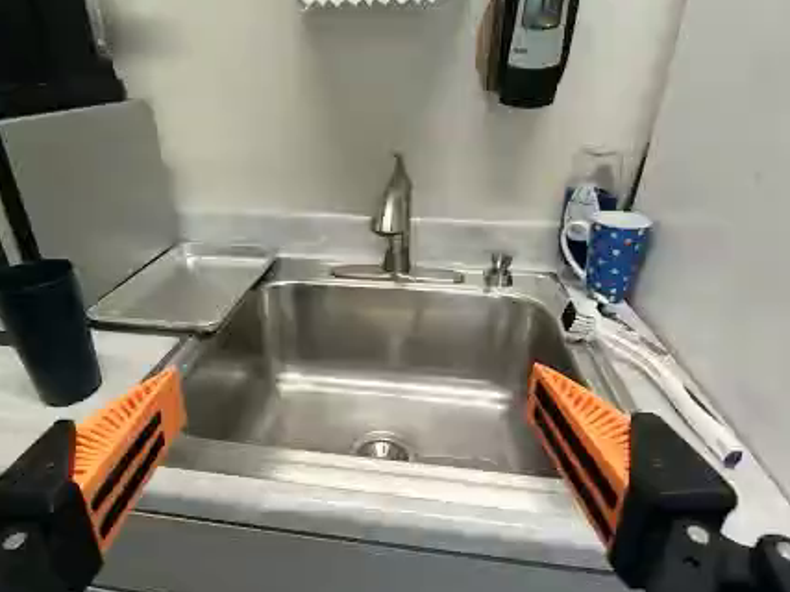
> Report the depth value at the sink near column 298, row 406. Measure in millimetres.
Estimated at 843 millimetres.
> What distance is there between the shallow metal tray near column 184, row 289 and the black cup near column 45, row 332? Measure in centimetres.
33.9 centimetres
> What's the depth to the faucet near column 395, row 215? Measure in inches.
Roughly 31.5 inches from the viewpoint.
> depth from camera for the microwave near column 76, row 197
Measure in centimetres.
Roughly 66.9 centimetres.
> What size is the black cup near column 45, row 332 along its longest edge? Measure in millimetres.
Roughly 177 millimetres.
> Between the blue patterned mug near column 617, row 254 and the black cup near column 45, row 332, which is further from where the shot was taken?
The blue patterned mug lies farther out.
